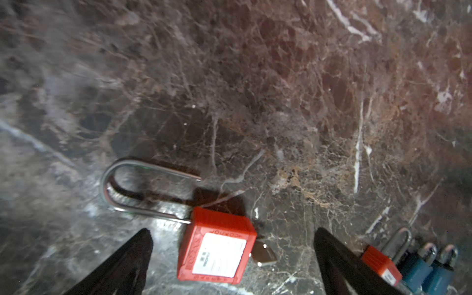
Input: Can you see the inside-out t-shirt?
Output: No.
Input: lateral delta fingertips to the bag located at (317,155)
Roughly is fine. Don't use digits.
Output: No bag in this image.
